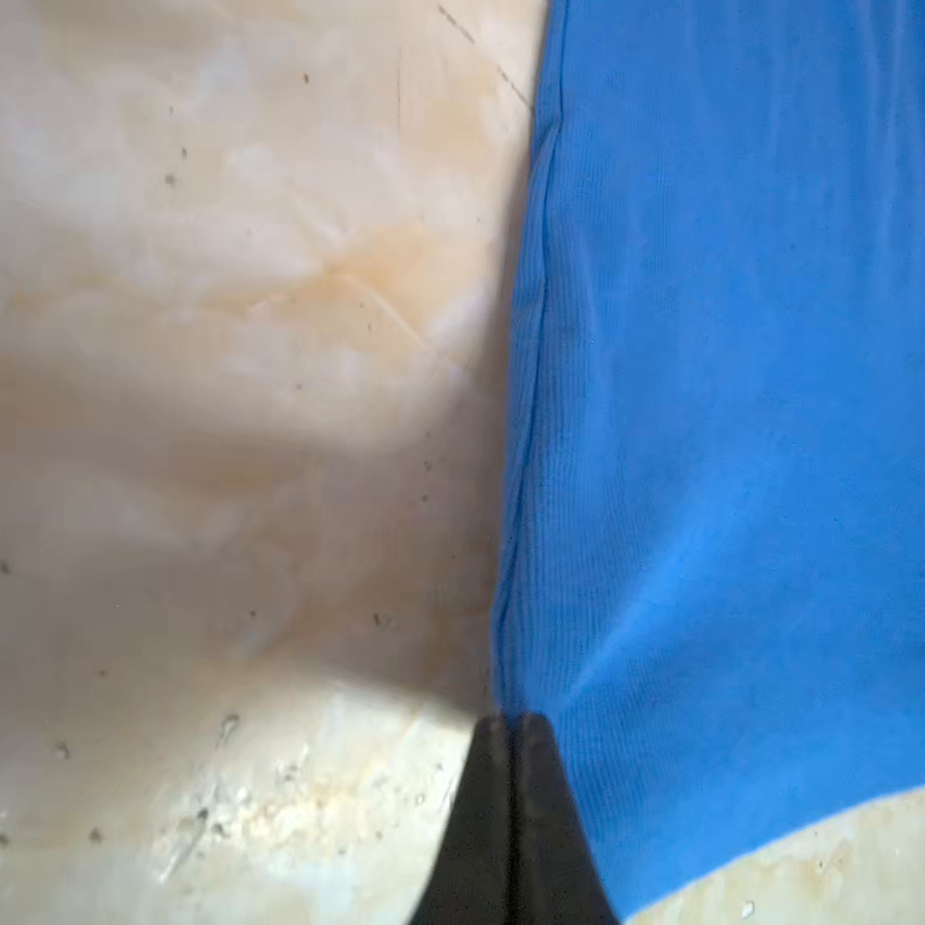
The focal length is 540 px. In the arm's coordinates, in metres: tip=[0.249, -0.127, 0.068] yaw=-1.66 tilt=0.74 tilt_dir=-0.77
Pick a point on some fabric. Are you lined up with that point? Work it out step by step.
Fabric: pixel (847, 578)
Going straight down, the gripper lands at: (389, 659)
Error right in the image ~ 0.168 m
Error up in the image ~ 0.012 m
Image right, in the arm's axes = (cos(yaw), sin(yaw)) = (cos(-1.66), sin(-1.66)) = (-0.089, -0.996)
Image up, in the arm's axes = (-sin(yaw), cos(yaw)) = (0.996, -0.089)
Move = error right * image right + error up * image up = 0.168 * (-0.089, -0.996) + 0.012 * (0.996, -0.089) = (-0.003, -0.168) m
Goal = tip + move = (0.249, -0.127) + (-0.003, -0.168) = (0.246, -0.295) m
Distance to move = sqrt((-0.003)**2 + (-0.168)**2) = 0.168 m
Lined up (within 0.02 m)? 0.168 >= 0.02, so no
